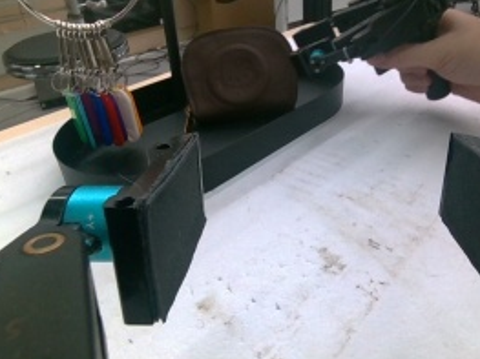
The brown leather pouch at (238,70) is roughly 0.096 m across.
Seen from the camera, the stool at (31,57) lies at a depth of 0.999 m.
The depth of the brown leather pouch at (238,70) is 0.344 m.
